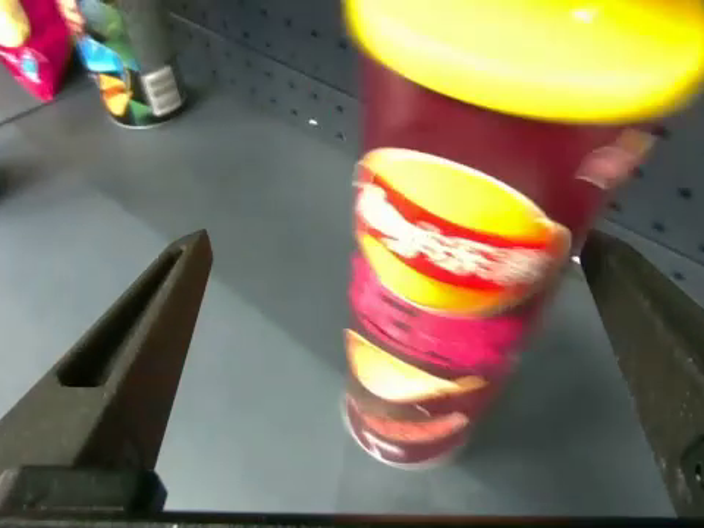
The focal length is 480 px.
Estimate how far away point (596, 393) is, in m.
0.266
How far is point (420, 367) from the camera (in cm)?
15.0
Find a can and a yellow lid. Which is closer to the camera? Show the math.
Can: pixel (118, 27), depth: about 32.7 cm
Yellow lid: pixel (581, 60), depth: about 7.4 cm
Comparison: 7.4 < 32.7
Answer: yellow lid
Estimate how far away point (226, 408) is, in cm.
25.1
